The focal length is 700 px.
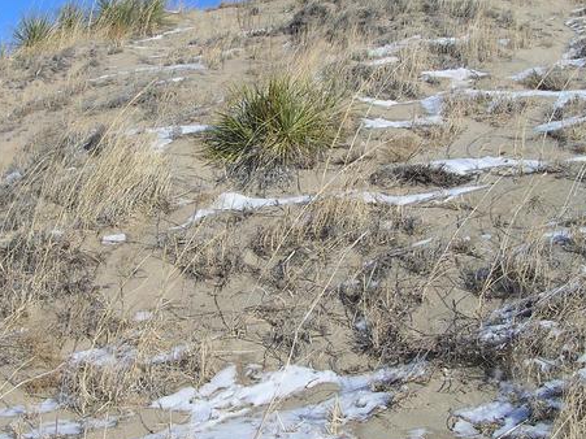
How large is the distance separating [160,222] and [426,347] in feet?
7.95

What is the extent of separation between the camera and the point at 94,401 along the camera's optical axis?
3873mm

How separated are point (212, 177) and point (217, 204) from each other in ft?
1.62

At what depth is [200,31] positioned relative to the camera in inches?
444

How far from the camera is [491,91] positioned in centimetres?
712

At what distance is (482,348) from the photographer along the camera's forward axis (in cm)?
376

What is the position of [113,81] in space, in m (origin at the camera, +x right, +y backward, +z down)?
(-2.32, -8.97, -1.79)

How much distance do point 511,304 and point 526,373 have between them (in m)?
0.54

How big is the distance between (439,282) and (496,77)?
3.94 metres

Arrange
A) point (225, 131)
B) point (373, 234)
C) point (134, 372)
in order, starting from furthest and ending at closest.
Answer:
point (225, 131), point (373, 234), point (134, 372)

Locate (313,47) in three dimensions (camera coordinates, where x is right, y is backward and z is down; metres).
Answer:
(0.26, -8.59, -2.12)

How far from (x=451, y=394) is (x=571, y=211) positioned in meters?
1.78

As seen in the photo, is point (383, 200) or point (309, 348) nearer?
point (309, 348)

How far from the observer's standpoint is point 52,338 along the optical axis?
14.6 feet

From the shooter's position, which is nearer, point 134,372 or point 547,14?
point 134,372

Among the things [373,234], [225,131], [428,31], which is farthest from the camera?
[428,31]

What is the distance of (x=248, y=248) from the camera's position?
4.95 meters

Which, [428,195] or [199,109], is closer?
[428,195]

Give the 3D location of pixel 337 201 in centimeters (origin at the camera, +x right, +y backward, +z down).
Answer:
(31, -504, -13)

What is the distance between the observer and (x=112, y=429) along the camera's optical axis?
3657 mm

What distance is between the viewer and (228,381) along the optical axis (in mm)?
3982

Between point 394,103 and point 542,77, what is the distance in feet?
5.30

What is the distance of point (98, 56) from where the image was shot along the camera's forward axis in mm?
10228
